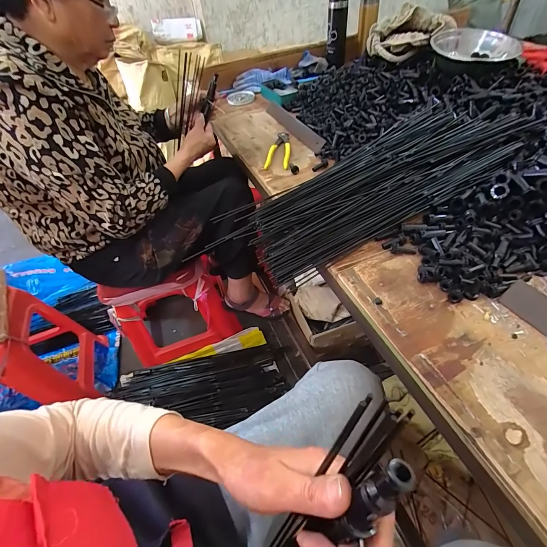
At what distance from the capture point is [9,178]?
0.600 m

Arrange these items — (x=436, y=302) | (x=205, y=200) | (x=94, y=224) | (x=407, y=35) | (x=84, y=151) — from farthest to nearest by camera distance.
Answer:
(x=407, y=35), (x=205, y=200), (x=94, y=224), (x=84, y=151), (x=436, y=302)

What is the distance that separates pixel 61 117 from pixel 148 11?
2.201 meters

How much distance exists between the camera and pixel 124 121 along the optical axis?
752 millimetres

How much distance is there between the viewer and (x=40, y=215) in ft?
2.222

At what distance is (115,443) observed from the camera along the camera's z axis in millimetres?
313

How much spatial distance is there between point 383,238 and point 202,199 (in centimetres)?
48.0

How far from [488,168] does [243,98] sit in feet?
2.487

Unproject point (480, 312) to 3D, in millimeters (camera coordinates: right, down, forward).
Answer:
(280, 52, 413)

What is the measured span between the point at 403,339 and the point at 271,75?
3.259ft

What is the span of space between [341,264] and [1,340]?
0.896 m

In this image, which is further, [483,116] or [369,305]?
[483,116]

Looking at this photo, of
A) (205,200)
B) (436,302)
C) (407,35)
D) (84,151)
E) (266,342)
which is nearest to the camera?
(436,302)

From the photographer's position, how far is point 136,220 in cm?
66.9

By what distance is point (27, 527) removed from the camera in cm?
17.9

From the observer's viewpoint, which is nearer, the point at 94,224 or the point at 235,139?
the point at 94,224

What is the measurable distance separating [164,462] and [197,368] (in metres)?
0.849

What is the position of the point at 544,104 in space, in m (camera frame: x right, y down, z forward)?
(0.581, -0.363, 0.657)

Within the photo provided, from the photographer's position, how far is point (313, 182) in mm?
623

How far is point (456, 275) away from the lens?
0.442m

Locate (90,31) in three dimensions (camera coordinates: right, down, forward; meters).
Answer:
(-0.345, -0.455, 0.576)

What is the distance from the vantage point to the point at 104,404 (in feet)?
1.157

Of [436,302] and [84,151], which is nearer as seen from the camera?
[436,302]
